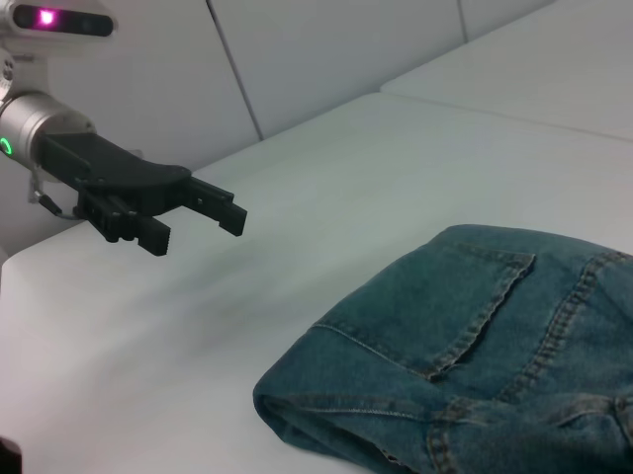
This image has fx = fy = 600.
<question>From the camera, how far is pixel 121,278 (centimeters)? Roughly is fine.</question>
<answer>68 centimeters.</answer>
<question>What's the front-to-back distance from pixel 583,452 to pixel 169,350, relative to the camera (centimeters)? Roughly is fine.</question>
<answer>23 centimeters.</answer>
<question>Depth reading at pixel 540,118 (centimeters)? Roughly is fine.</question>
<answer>70 centimeters.</answer>
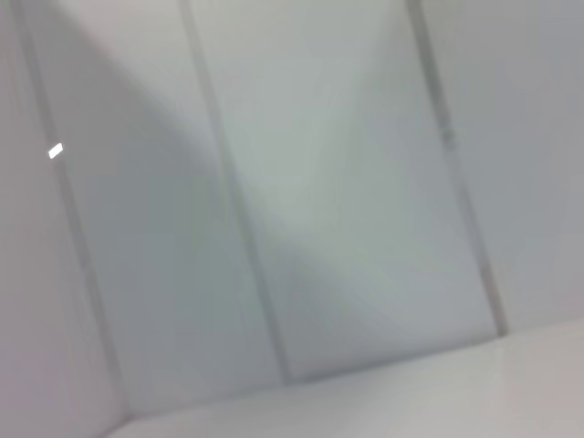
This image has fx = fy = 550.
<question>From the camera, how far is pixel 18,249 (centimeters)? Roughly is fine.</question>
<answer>74 centimeters.</answer>
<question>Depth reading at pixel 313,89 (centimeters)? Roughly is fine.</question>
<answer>67 centimeters.</answer>
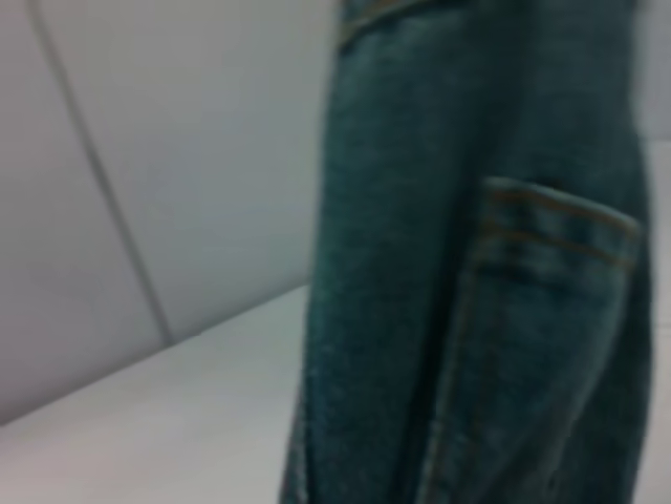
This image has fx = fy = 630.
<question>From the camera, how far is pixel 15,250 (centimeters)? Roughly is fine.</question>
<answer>64 centimeters.</answer>
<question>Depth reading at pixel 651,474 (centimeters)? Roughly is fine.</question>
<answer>34 centimeters.</answer>
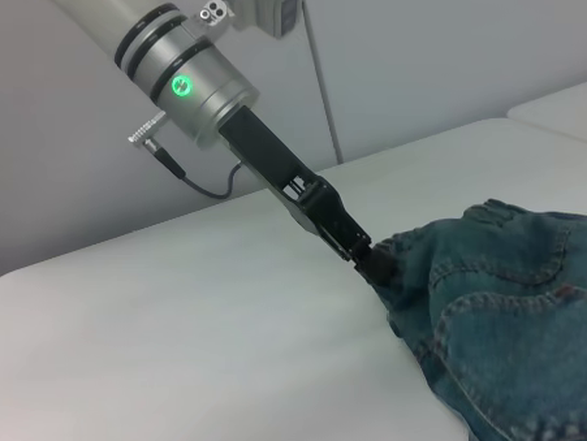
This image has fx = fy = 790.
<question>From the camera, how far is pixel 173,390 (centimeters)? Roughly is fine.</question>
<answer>57 centimeters.</answer>
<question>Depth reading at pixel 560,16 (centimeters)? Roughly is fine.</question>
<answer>97 centimeters.</answer>
